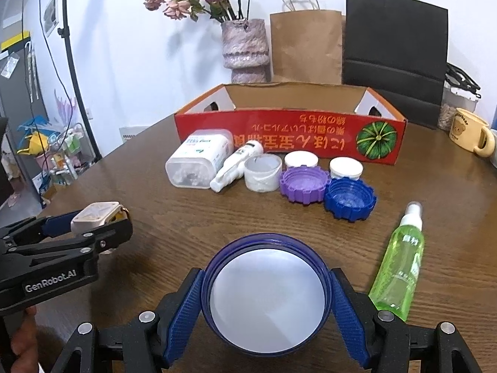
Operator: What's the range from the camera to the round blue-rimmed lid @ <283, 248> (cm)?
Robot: 12.2 cm.
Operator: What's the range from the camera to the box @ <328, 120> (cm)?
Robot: 26.5 cm.
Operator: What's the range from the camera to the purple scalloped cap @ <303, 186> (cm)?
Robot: 23.1 cm.
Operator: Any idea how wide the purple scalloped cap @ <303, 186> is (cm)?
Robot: roughly 4.7 cm
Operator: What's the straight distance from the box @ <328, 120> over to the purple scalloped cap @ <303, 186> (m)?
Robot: It comes to 0.103 m.
